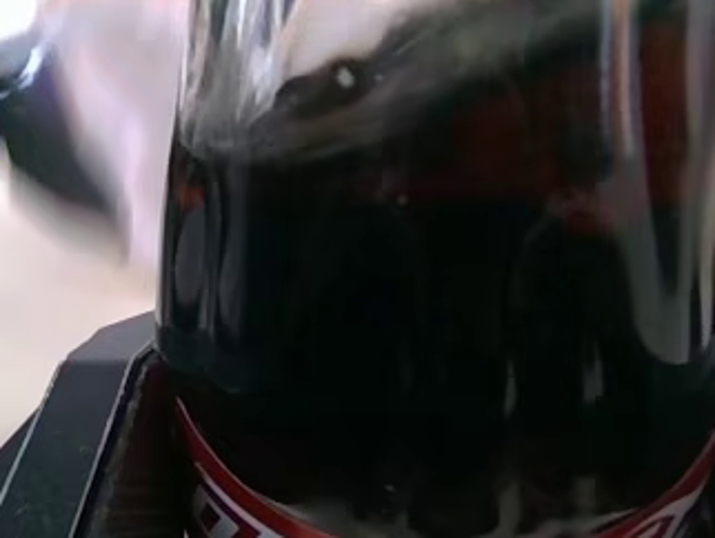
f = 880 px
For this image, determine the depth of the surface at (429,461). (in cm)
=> 6.3 cm
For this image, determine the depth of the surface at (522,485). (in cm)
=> 6.4 cm
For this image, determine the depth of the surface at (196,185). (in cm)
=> 6.7 cm
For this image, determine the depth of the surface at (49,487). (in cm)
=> 6.2 cm
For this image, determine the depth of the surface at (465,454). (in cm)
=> 6.3 cm
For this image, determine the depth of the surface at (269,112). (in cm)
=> 6.4 cm
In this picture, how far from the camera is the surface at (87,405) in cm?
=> 6.9 cm
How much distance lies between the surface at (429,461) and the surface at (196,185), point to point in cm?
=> 2.7 cm
